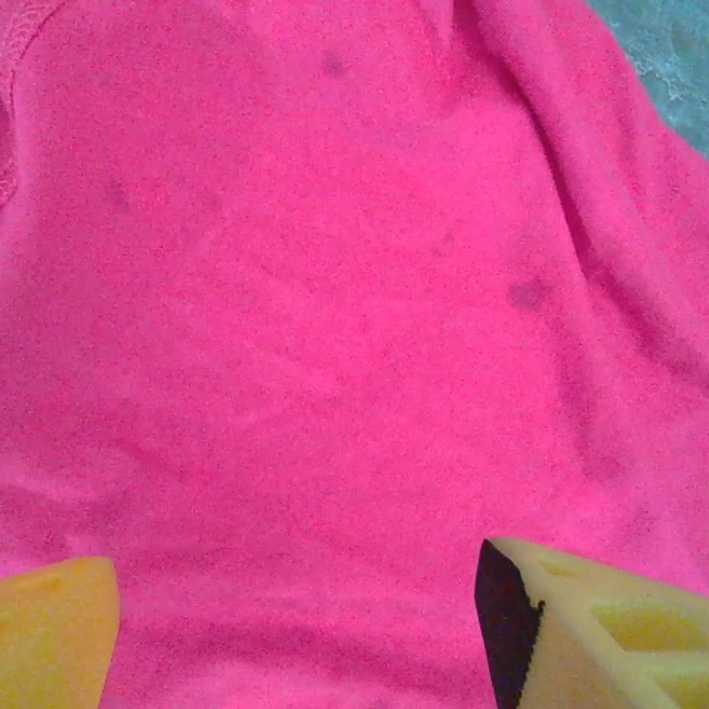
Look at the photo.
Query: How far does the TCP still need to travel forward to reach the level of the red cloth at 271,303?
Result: 107 mm
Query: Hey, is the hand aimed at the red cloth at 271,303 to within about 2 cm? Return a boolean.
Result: True
